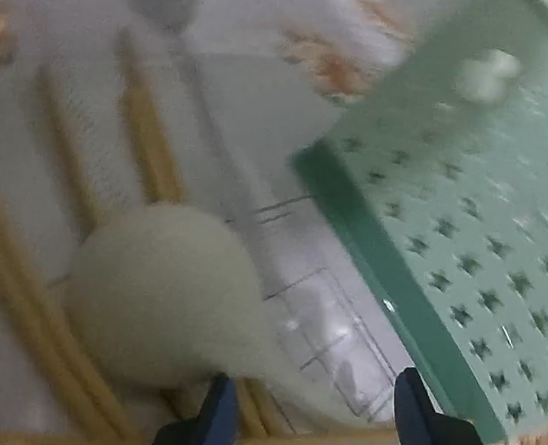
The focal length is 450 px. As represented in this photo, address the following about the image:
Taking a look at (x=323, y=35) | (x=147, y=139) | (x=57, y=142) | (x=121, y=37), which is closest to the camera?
(x=57, y=142)

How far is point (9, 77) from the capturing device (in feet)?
0.511

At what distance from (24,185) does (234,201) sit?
0.088 metres

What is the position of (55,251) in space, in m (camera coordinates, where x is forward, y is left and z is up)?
(0.133, 0.071, -0.008)

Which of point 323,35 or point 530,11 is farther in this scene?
point 323,35

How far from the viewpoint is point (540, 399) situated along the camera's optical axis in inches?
6.45

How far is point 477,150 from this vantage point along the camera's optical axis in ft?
0.546

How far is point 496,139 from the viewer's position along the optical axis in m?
0.160

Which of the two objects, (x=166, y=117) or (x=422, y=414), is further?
(x=166, y=117)

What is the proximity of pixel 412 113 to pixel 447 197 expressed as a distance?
4.0cm

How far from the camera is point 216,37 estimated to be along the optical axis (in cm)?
25.6

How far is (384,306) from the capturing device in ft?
0.684

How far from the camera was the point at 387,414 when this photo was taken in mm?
175

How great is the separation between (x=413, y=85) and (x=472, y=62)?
0.029 meters

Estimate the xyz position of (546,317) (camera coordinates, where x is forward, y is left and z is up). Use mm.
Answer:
(157, -113, -37)

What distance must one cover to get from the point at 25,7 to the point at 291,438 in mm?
229

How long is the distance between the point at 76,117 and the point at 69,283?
73mm

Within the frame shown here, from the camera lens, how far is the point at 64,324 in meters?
0.121

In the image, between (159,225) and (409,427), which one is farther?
(159,225)

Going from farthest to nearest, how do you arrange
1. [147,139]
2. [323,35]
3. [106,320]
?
[323,35]
[147,139]
[106,320]

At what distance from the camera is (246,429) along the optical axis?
135mm

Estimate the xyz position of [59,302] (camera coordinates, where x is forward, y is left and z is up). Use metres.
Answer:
(0.126, 0.067, -0.023)

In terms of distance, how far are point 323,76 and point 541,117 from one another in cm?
18.6
